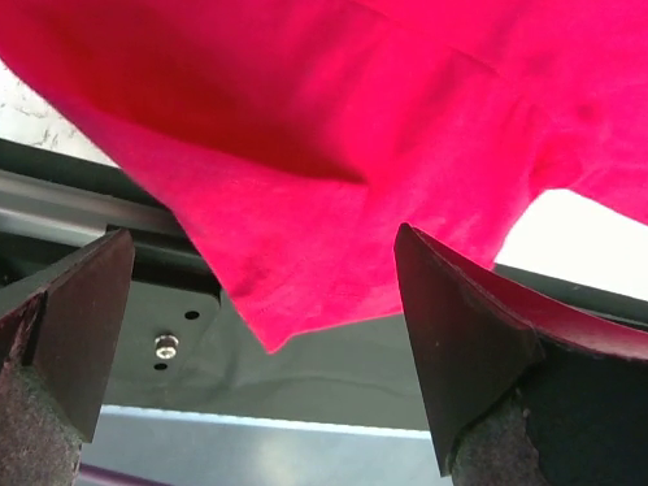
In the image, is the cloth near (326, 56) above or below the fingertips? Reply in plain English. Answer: In the image, the cloth near (326, 56) is above the fingertips.
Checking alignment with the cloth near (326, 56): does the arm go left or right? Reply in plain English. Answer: My answer: right.
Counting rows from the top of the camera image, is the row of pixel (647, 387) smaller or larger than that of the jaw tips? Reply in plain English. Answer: The row number is larger for pixel (647, 387).
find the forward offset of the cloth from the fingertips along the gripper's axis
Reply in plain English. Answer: Approx. 42 mm.
